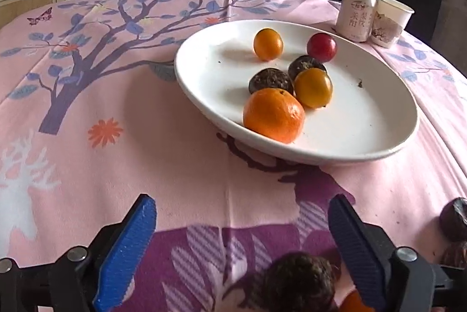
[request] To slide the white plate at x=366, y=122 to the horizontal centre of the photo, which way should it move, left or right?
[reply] Left.
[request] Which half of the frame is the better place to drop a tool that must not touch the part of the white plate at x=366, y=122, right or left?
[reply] Left.
